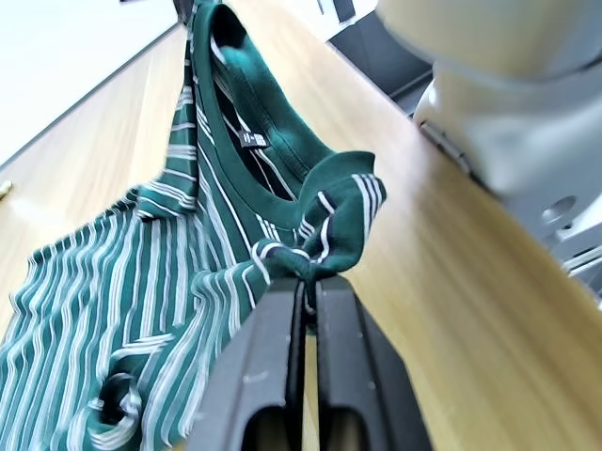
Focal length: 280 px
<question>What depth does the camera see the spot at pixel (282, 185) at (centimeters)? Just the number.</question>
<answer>16.1</answer>
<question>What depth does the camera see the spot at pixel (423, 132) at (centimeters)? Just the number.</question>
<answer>19.8</answer>
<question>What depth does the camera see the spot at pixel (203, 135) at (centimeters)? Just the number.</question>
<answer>20.6</answer>
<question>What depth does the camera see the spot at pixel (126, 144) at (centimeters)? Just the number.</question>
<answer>43.3</answer>
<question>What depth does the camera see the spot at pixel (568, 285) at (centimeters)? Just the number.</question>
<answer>12.1</answer>
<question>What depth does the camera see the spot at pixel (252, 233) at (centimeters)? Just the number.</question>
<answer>16.4</answer>
